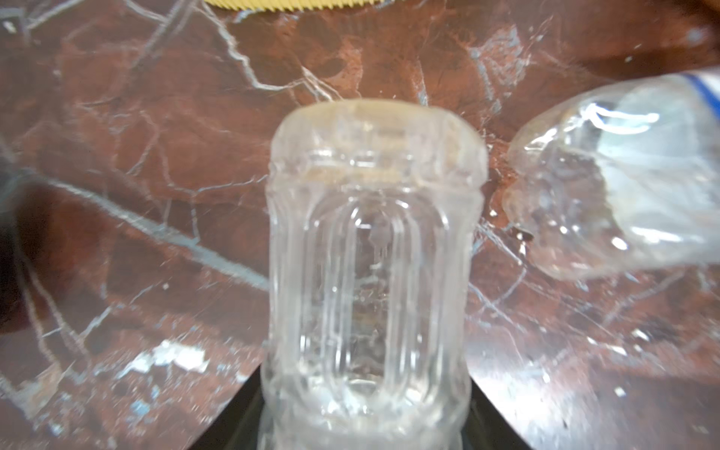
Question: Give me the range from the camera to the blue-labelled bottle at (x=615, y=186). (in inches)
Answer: 3.0 in

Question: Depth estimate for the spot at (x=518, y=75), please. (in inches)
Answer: 4.7 in

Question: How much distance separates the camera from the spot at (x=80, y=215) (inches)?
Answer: 5.8 in

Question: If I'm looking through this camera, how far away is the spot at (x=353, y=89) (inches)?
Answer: 5.1 in

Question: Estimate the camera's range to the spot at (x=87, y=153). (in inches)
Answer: 5.8 in

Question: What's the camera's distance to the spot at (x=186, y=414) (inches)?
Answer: 5.4 in

